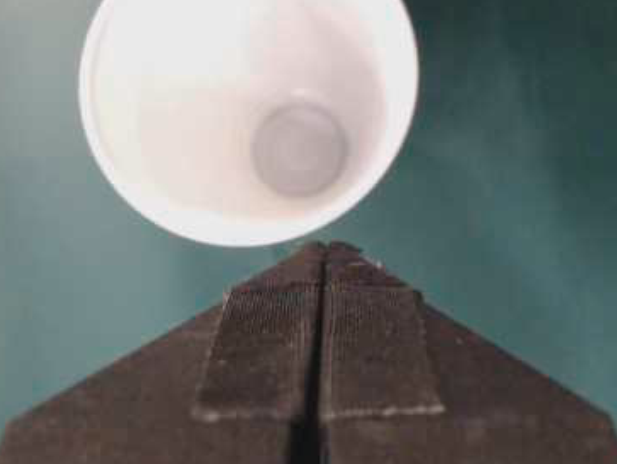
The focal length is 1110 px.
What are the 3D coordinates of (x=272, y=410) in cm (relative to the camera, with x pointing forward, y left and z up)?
(9.6, 0.3, -1.6)

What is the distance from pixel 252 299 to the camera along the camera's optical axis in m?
0.120

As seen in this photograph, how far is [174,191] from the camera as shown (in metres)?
0.279

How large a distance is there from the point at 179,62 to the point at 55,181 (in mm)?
70

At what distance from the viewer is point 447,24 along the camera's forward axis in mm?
328

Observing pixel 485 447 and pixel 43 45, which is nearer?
pixel 485 447

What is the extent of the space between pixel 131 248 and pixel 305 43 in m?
0.082

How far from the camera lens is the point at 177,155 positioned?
0.295 meters

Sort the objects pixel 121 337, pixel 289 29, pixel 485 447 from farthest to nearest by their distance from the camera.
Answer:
pixel 121 337 > pixel 289 29 > pixel 485 447

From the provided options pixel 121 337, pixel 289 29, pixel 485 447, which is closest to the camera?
pixel 485 447

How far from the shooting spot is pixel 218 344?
110 mm

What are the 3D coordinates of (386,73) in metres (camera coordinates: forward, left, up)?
(0.282, -0.020, 0.040)

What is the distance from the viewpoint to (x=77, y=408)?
98 mm

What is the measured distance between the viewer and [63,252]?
335 mm

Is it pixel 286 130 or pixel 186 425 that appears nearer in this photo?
pixel 186 425

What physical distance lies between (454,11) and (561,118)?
45mm

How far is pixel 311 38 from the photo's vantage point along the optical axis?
30.2 centimetres

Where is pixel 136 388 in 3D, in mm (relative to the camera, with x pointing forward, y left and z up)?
(101, 16, -14)

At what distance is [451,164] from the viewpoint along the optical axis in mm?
321

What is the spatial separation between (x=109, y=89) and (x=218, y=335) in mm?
170

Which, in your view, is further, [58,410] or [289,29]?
[289,29]

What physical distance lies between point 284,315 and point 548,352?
0.674 feet

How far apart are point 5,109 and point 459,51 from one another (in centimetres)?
14.0
